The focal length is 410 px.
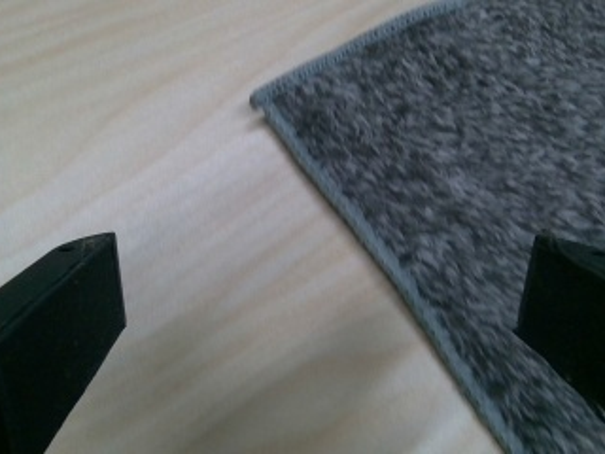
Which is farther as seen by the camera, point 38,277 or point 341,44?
point 341,44

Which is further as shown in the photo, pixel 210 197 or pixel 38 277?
pixel 210 197

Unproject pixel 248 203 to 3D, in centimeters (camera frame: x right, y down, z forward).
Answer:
(-1.8, -0.8, 13.7)

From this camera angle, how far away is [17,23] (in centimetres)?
14.7

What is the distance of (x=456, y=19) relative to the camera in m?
0.181

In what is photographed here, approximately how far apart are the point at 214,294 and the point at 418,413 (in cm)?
7.0

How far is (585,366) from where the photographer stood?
0.250ft

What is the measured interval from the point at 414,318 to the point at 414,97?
8.6cm

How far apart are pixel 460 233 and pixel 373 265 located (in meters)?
0.034

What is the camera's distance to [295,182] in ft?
0.467

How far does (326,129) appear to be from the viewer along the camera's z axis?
0.496ft

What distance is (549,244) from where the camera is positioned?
8.4cm

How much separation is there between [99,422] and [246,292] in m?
0.054

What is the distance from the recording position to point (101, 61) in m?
0.147

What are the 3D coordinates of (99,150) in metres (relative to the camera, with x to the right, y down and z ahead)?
(-0.069, -0.026, 0.135)

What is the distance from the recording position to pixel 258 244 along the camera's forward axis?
13.2 centimetres

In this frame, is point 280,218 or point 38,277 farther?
point 280,218

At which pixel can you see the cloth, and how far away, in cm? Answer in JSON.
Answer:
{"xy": [498, 122], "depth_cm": 16.4}
